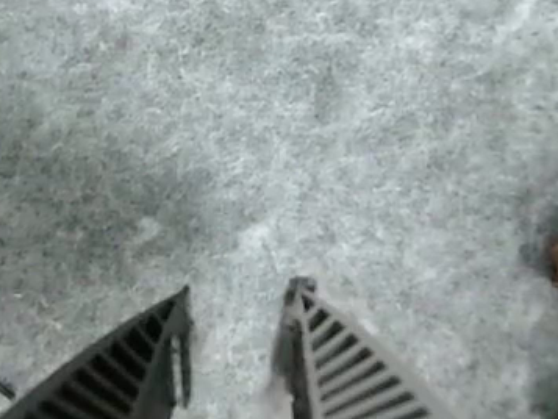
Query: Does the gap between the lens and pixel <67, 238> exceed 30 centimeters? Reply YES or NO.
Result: NO.
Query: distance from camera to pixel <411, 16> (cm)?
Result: 17.5 centimeters.
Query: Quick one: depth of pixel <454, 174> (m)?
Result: 0.170 meters.
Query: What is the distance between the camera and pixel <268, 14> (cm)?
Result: 17.2 centimeters.
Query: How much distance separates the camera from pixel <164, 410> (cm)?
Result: 12.0 centimeters.
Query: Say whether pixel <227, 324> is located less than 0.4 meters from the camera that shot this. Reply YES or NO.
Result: YES.
